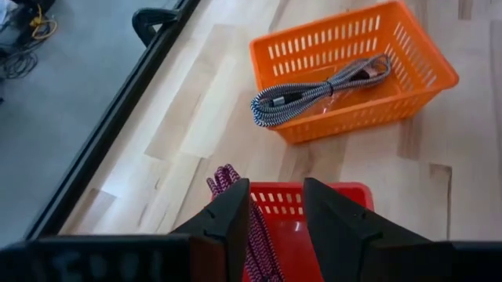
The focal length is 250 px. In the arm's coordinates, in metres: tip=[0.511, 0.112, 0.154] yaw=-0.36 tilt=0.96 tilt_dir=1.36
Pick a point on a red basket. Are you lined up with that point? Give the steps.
Red basket: at (276, 196)
Where the gripper would land if lowered vertically: (298, 248)
Error right in the image ≈ -0.010 m
Error up in the image ≈ 0.030 m
Image right, in the arm's axes = (cos(yaw), sin(yaw)) = (cos(-0.36), sin(-0.36)) = (0.936, -0.352)
Image up, in the arm's axes = (-sin(yaw), cos(yaw)) = (0.352, 0.936)
Move = error right * image right + error up * image up = -0.010 * (0.936, -0.352) + 0.030 * (0.352, 0.936) = (0.001, 0.032) m
Target = tip + move = (0.511, 0.112) + (0.001, 0.032) = (0.512, 0.144) m
Length of the move = sqrt(0.001^2 + 0.032^2) = 0.032 m
Lined up (within 0.02 m)? 0.032 >= 0.02, so no
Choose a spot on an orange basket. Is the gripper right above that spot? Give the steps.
Orange basket: at (299, 55)
Where the gripper would land if lowered vertically: (298, 248)
Error right in the image ≈ 0.024 m
Error up in the image ≈ 0.189 m
Image right, in the arm's axes = (cos(yaw), sin(yaw)) = (cos(-0.36), sin(-0.36)) = (0.936, -0.352)
Image up, in the arm's axes = (-sin(yaw), cos(yaw)) = (0.352, 0.936)
Move = error right * image right + error up * image up = 0.024 * (0.936, -0.352) + 0.189 * (0.352, 0.936) = (0.089, 0.168) m
Target = tip + move = (0.511, 0.112) + (0.089, 0.168) = (0.600, 0.280) m
Length of the move = sqrt(0.089^2 + 0.168^2) = 0.190 m
Lined up (within 0.02 m)? 0.190 >= 0.02, so no
